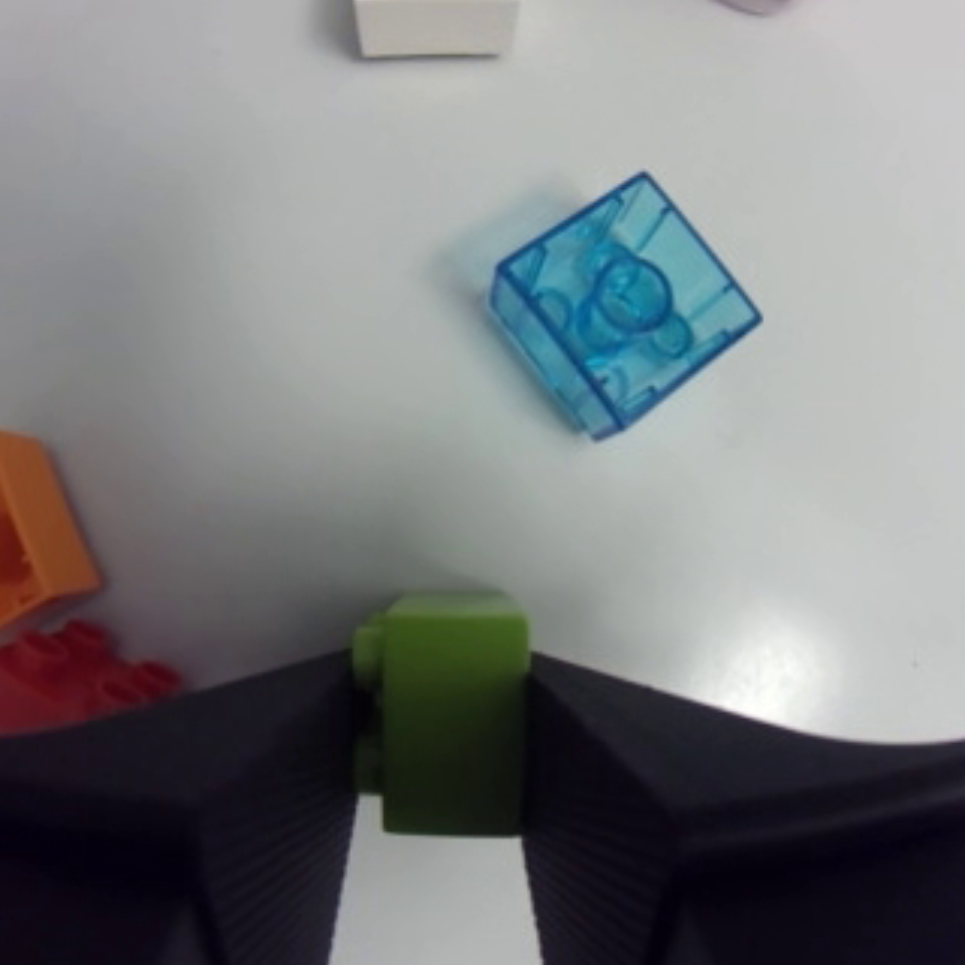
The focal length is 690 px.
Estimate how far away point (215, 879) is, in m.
0.041
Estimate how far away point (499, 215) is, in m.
0.124
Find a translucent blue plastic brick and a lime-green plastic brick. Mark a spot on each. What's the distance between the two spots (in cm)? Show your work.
Translucent blue plastic brick: at (616, 303), depth ≈ 10.5 cm
Lime-green plastic brick: at (444, 652), depth ≈ 9.0 cm
Offset in the image plane ≈ 5.8 cm
Depth offset = 10.5 - 9.0 = 1.5 cm
Total distance = √(offset in the image plane² + depth offset²) = √(5.8² + 1.5²) = 6.0 cm
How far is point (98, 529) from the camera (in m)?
0.118
